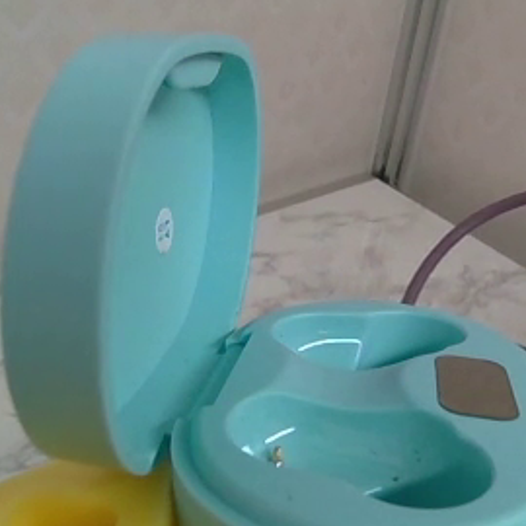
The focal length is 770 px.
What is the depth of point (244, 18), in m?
0.726
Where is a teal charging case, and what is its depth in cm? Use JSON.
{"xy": [371, 456], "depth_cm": 8.2}
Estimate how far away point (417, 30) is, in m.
0.912
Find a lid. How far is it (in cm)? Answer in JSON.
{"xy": [86, 258], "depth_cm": 6.4}
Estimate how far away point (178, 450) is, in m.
0.077
